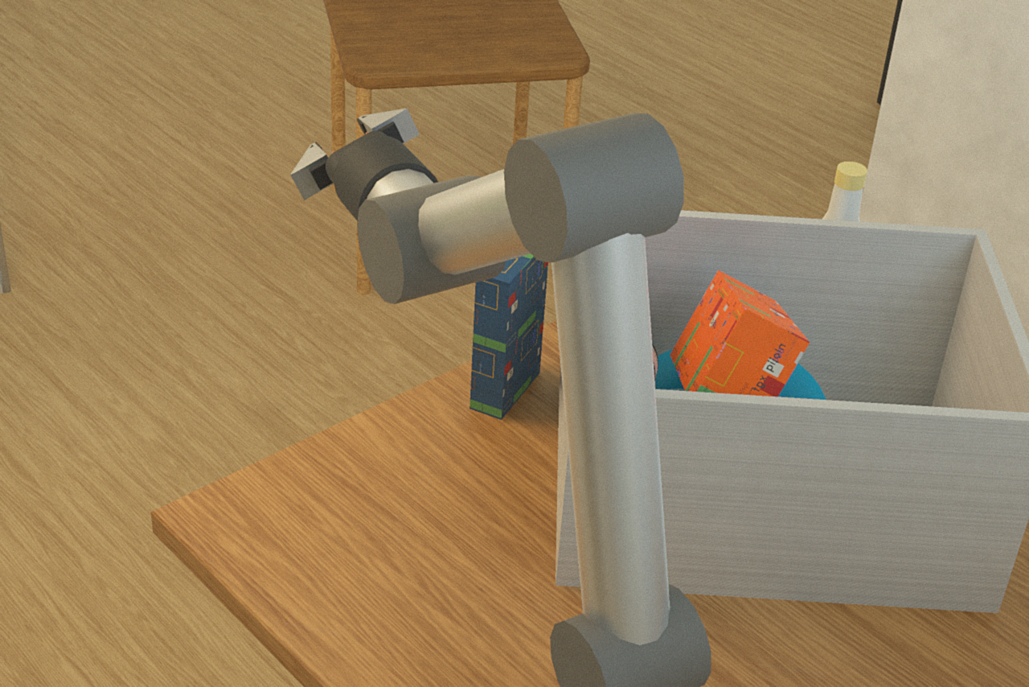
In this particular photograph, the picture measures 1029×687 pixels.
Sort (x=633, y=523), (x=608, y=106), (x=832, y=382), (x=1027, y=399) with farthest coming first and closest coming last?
(x=608, y=106)
(x=832, y=382)
(x=1027, y=399)
(x=633, y=523)

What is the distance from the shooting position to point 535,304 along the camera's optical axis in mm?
1625

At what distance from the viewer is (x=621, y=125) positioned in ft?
3.486

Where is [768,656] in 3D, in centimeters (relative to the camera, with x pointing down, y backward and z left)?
(27.1, -139.3, -22.0)

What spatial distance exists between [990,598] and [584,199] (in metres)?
0.647

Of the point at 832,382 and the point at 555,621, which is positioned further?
the point at 832,382

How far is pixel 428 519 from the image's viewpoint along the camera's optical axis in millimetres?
1511

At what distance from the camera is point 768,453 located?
1.351 metres

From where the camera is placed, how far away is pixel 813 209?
3386mm

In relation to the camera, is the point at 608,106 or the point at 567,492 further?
the point at 608,106

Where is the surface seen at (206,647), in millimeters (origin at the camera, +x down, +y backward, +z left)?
(435, -2303, 441)

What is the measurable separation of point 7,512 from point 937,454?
5.382 ft

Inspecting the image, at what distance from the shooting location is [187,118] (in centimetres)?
356.1

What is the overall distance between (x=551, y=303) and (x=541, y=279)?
143.5cm

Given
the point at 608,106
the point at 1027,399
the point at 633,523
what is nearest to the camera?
the point at 633,523

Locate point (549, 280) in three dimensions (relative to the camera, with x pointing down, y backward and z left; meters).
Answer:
(-0.122, -3.116, -0.068)

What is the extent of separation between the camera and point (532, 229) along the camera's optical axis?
1.070 metres

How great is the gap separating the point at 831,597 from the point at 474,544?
0.327 meters

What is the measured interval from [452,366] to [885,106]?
1067 mm

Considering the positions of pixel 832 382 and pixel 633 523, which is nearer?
pixel 633 523

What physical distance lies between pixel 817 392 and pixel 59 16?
2.919 m

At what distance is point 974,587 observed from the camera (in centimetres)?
143.3

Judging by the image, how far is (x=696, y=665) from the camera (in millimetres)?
1187
